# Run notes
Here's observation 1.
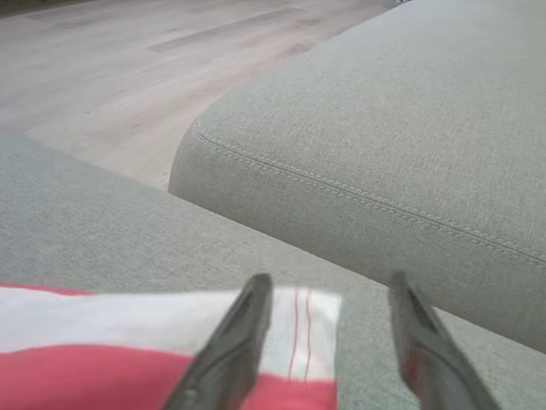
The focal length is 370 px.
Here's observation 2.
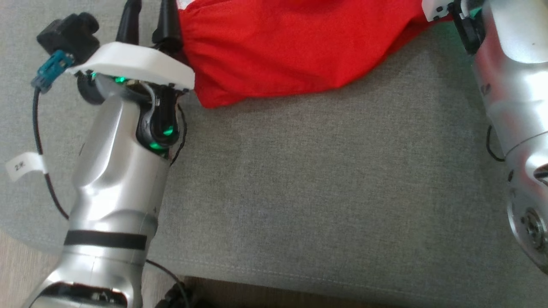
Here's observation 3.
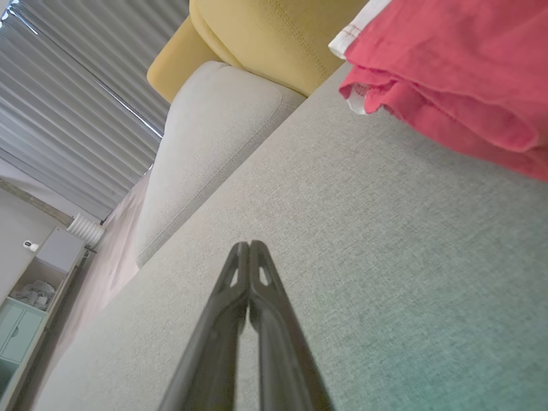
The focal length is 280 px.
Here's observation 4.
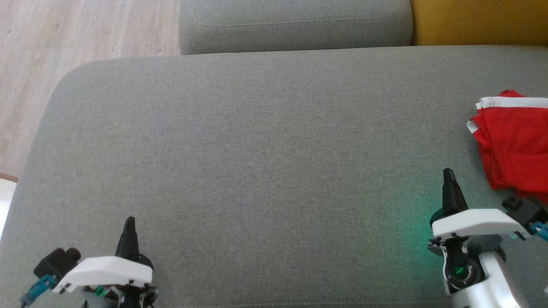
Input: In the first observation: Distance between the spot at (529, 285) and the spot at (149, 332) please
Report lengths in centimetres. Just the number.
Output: 27.3
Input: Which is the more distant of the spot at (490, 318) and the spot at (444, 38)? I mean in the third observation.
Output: spot at (444, 38)
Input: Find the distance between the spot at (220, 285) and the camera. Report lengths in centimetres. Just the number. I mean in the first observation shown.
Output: 18.4
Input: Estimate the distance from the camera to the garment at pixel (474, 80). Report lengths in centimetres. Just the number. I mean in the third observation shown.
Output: 12.4
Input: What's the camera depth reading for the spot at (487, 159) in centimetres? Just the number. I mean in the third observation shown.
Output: 14.5
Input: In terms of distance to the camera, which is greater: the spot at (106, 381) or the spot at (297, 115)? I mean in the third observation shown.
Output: spot at (297, 115)
